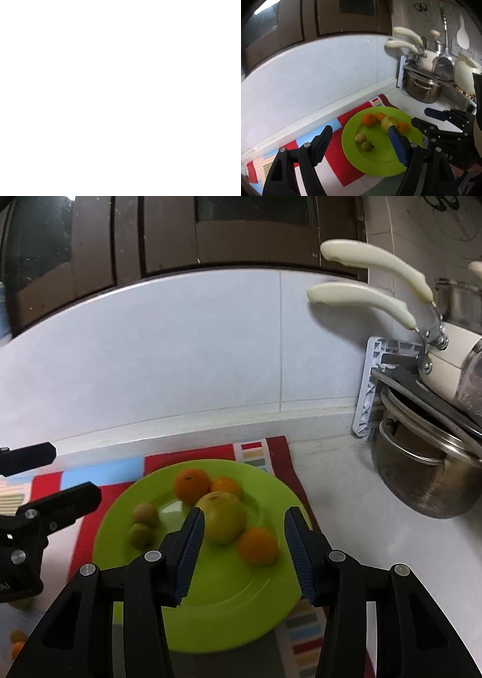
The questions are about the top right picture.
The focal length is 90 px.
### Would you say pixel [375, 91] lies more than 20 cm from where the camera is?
Yes.

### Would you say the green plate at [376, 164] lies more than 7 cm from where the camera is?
Yes.

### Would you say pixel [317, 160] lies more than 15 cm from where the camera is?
No.

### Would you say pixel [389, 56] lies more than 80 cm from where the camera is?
No.

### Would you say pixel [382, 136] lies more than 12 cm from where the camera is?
Yes.

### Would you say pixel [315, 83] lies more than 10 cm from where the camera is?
Yes.

